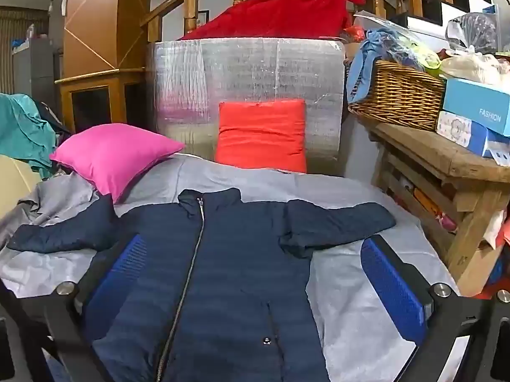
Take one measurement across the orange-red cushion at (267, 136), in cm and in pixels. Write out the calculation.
Physical size ≈ 39.3 cm
Opposite edges: (218, 136), (304, 136)
Apparent size = 304 - 218 = 86 px
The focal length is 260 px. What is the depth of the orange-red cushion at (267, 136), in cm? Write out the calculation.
Depth = focal length × physical size / apparent size = 260 × 39.3 / 86 = 118.8 cm
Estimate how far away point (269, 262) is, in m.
0.517
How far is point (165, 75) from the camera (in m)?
1.244
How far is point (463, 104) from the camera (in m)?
0.579
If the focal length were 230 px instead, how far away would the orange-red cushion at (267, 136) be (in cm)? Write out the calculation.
Depth = focal length × physical size / apparent size = 230 × 39.3 / 86 = 105.1 cm
